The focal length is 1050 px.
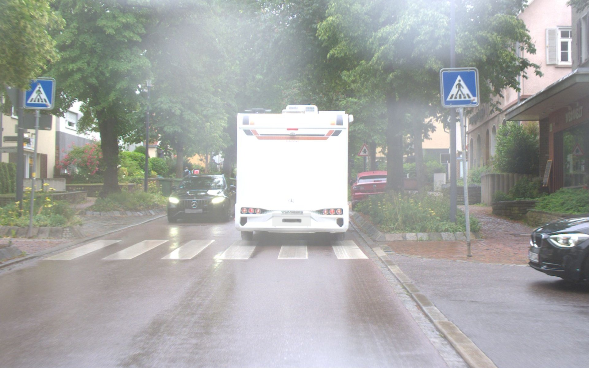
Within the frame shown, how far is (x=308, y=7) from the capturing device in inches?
1102

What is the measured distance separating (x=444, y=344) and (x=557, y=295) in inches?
158

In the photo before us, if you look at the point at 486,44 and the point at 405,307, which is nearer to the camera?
the point at 405,307

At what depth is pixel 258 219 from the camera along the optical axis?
20251mm

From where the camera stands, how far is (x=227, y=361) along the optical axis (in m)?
8.40

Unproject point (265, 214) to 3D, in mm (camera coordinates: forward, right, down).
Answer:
(20251, -520, 651)

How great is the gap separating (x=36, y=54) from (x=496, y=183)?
2396 cm

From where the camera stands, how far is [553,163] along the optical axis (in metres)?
37.9

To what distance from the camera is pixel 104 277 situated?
14742mm

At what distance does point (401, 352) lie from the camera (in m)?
8.70

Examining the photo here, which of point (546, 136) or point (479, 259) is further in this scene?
point (546, 136)

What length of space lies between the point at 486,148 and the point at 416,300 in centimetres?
4511

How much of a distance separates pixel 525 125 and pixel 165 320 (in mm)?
29730

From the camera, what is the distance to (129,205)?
3438cm

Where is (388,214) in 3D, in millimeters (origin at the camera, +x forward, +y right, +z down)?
(24323, 2215, 793)

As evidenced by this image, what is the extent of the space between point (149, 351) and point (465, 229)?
47.6 feet

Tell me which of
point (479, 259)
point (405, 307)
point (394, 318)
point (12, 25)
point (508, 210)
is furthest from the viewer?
point (508, 210)

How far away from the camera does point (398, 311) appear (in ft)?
36.7

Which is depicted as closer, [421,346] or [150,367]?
[150,367]

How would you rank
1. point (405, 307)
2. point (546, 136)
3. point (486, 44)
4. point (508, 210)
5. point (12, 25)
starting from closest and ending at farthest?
point (405, 307), point (12, 25), point (486, 44), point (508, 210), point (546, 136)

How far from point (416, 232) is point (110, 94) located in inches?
539

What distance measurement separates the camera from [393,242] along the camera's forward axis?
21943mm

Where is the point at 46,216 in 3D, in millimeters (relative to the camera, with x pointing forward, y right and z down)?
(22946, -5364, 794)
